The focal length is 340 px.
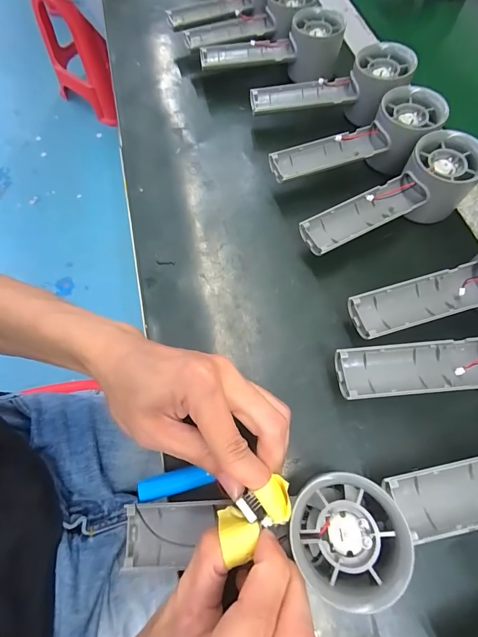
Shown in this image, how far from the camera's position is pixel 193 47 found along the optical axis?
38.1cm

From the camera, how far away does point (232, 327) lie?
0.912 ft

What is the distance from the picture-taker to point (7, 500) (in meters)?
0.300

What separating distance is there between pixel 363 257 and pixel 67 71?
4.555 ft

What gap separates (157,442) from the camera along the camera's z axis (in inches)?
7.71

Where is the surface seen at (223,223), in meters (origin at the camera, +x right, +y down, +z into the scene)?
(-0.015, -0.091, 0.319)

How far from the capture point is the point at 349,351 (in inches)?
9.54

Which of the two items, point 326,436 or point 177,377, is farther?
point 326,436

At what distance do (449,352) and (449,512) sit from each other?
0.330ft

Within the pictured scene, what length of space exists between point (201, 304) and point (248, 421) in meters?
0.123

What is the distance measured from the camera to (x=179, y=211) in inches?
12.79

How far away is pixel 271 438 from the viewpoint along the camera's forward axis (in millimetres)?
186

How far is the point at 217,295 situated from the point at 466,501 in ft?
0.709

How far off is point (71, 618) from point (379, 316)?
361 mm

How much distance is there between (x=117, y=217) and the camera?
4.093 feet

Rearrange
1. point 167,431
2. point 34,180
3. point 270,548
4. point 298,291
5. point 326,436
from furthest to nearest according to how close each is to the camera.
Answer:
point 34,180
point 298,291
point 326,436
point 167,431
point 270,548

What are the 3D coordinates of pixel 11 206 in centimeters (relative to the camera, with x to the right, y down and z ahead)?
(-82.3, -40.7, 119.0)

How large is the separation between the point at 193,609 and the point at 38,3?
1.521 meters

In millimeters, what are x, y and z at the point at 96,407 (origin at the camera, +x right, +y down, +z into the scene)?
(-166, 104, 397)

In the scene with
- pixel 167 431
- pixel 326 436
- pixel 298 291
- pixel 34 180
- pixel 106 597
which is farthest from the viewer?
pixel 34 180

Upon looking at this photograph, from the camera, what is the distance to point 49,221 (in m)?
1.216

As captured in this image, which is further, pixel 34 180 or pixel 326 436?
pixel 34 180
